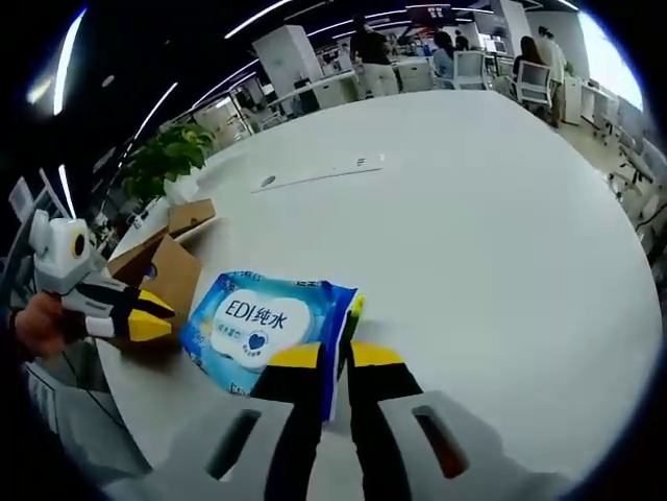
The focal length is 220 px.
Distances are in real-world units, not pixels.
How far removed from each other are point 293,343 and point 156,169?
2.356 feet

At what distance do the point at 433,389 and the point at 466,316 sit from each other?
66 mm

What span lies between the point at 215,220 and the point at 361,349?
17.73 inches

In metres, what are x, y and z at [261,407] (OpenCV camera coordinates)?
(-0.024, 0.052, 0.054)

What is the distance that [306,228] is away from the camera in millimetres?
298

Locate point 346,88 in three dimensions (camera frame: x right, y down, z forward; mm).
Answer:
(167, -2164, 2429)

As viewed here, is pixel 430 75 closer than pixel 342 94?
Yes

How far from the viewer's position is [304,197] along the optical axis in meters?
0.354

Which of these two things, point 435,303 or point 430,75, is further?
point 430,75

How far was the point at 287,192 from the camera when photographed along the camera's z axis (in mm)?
390

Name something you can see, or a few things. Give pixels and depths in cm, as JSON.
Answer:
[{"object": "box", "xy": [173, 266], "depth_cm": 26.6}, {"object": "pack", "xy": [266, 317], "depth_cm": 17.2}, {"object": "potted plant", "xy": [173, 157], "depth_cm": 50.5}]

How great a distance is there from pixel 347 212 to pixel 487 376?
24.8 centimetres

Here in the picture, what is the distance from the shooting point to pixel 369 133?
1.506ft

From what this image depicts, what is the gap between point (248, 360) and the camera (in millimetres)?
146

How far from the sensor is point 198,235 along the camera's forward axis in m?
0.426

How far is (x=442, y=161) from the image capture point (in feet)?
0.982

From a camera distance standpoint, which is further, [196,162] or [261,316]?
[196,162]

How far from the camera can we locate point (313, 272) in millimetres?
242
